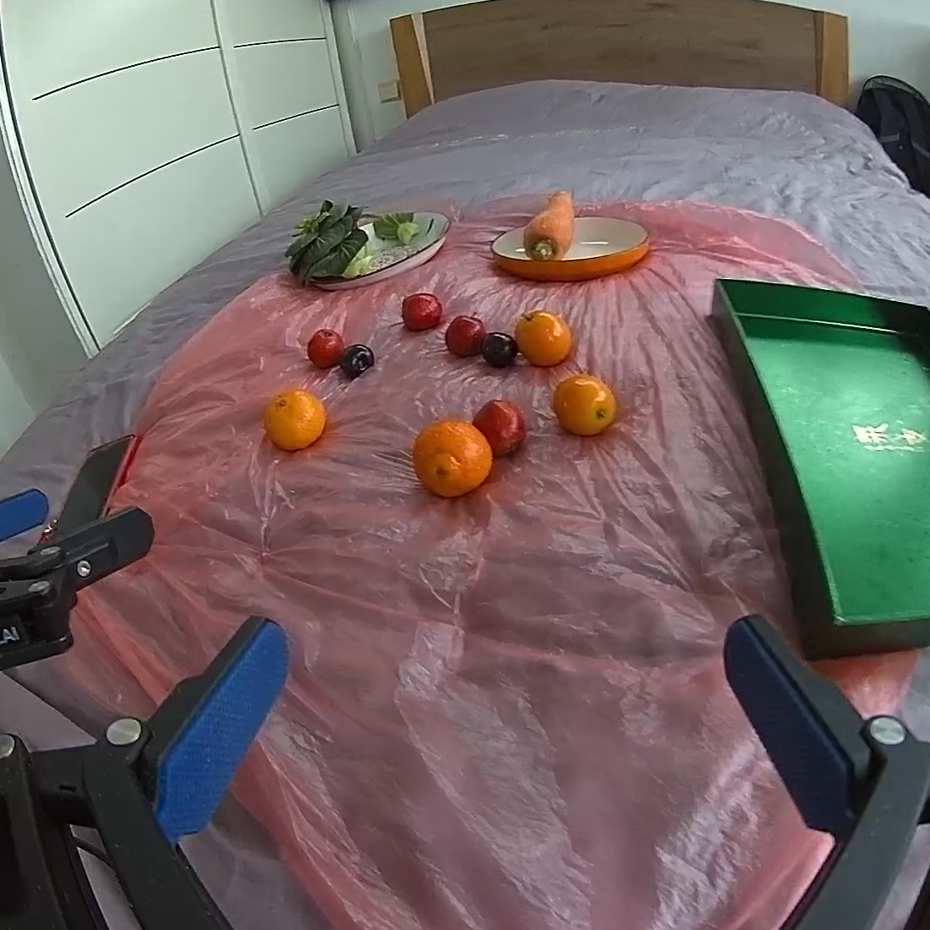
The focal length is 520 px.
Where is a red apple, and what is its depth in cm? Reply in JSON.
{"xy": [500, 422], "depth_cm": 30.7}
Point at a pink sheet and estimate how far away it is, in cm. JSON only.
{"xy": [509, 765], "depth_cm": 17.6}
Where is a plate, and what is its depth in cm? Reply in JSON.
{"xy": [438, 223], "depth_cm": 62.4}
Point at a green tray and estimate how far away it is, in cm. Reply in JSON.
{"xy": [927, 525], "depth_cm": 22.4}
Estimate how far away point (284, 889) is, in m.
0.14
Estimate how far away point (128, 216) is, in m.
0.86
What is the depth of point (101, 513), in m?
0.34
